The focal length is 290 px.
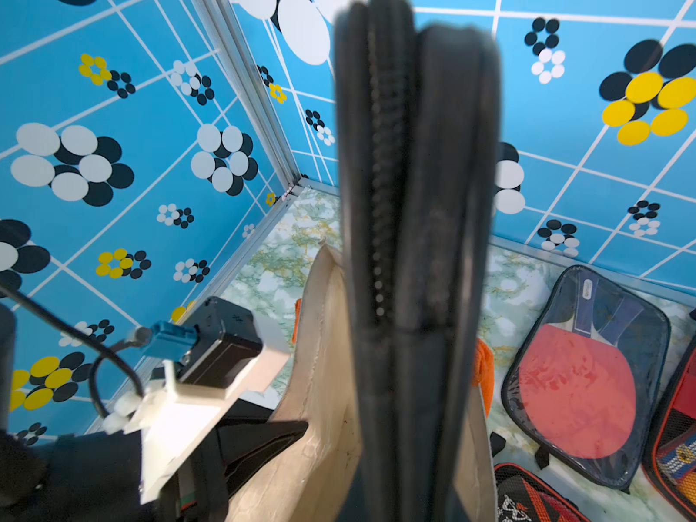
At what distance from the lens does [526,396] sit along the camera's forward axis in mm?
388

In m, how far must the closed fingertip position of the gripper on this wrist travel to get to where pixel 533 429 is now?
0.399

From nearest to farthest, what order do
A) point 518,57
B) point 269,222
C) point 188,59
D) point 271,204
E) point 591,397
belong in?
point 518,57
point 591,397
point 188,59
point 269,222
point 271,204

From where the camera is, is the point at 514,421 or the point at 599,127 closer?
the point at 599,127

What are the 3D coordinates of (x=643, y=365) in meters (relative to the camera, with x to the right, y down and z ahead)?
(0.434, 0.144, 0.370)

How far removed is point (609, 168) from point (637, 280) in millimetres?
239

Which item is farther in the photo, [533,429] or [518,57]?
[533,429]

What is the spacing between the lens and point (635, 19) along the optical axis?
0.250 meters

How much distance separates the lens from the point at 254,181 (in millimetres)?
685

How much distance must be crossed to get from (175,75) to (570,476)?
2.585 ft

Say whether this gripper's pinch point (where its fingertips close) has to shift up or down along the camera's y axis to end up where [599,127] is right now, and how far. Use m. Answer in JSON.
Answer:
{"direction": "up", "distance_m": 0.211}

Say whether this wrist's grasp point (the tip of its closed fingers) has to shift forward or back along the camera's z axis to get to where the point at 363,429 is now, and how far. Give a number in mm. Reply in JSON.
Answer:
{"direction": "back", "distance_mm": 37}

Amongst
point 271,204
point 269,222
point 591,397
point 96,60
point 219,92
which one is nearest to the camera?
point 591,397

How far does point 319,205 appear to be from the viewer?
0.675 m

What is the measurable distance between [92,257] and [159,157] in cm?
17.0

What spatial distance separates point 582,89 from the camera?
1.029 ft

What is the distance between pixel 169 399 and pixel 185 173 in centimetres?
49.5

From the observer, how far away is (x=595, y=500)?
0.331 metres

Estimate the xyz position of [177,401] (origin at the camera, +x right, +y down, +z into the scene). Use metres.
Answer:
(-0.078, 0.062, 0.152)

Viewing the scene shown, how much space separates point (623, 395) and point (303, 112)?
2.241 ft

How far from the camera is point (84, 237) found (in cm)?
47.8

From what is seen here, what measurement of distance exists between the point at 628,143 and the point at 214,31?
0.639 meters

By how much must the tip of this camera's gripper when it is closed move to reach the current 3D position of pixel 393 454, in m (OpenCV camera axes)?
(-0.006, -0.014, -0.039)

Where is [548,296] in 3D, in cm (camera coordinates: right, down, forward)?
(35.7, 5.8, 47.3)

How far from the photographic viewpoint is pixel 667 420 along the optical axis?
1.072 ft

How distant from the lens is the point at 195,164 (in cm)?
57.1
